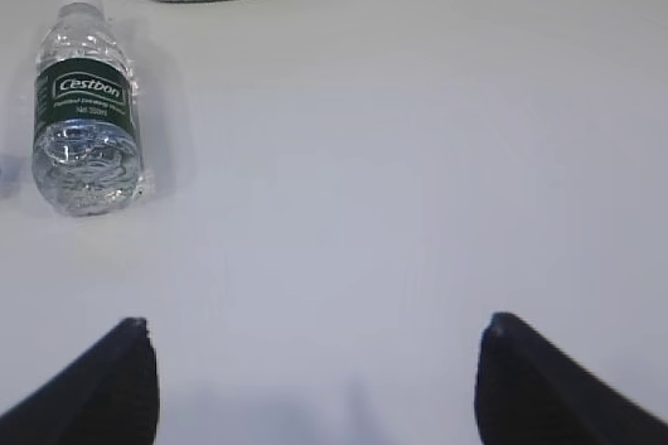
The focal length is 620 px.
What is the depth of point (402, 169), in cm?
40.2
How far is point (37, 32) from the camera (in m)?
0.496
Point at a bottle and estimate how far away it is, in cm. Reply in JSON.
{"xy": [88, 107], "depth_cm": 36.9}
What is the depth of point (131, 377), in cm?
10.4
